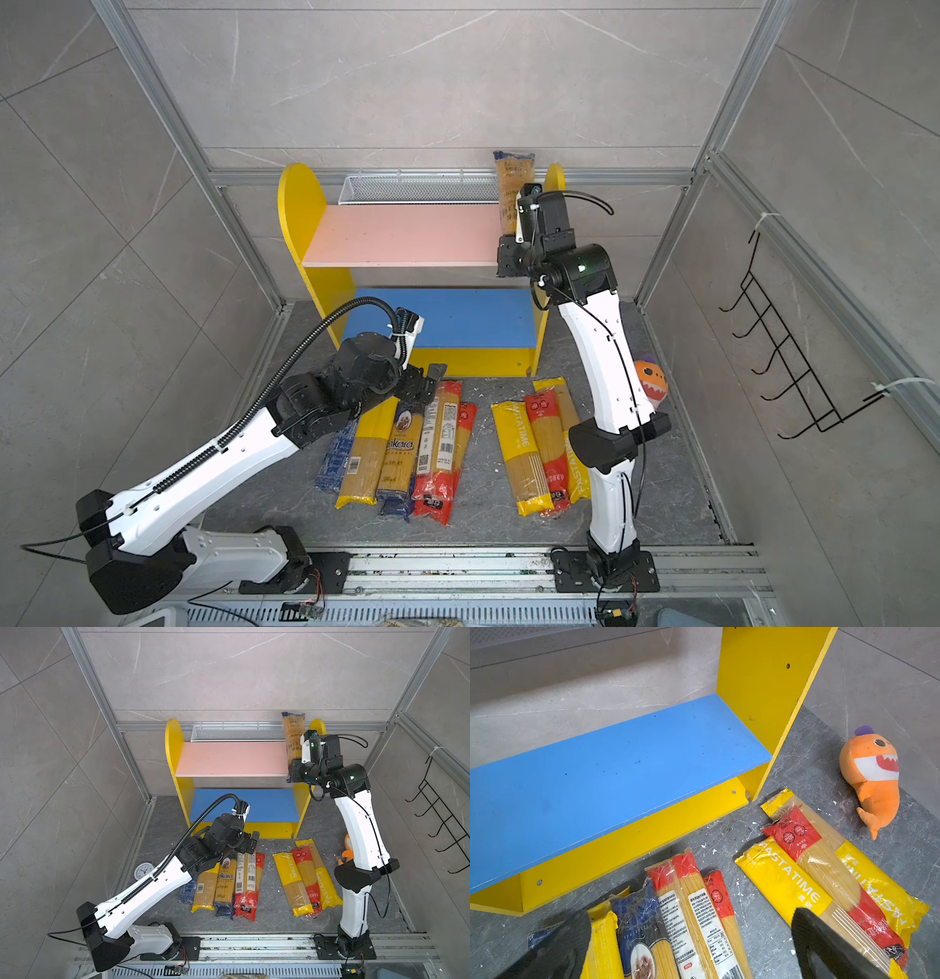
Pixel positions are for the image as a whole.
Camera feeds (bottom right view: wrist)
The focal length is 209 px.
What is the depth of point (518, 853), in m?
0.28
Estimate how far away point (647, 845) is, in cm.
42.5
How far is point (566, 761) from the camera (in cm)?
35.5
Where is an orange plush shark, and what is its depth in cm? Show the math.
Pixel: (872, 772)
Endpoints: (855, 730), (892, 819)
Span in the image = √((892 - 855)² + (819 - 730)²) = 96 px
Actual span ≈ 20.5 cm
Depth = focal length × actual span / span in the image = 209 × 20.5 / 96 = 44.6 cm
